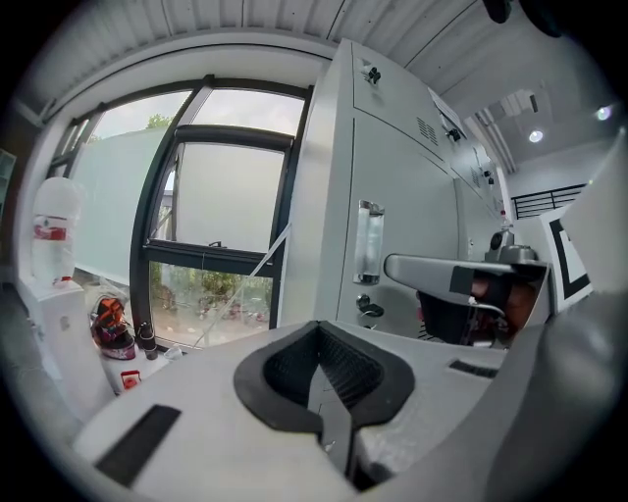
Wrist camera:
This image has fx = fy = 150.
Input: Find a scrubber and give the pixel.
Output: I'd need a view that shows the scrubber, and this one doesn't.
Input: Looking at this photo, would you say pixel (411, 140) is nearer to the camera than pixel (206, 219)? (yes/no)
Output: Yes
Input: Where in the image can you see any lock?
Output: (369, 310)
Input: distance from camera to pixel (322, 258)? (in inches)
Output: 6.5 inches
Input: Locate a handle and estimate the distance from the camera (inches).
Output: (369, 241), 7.2 inches
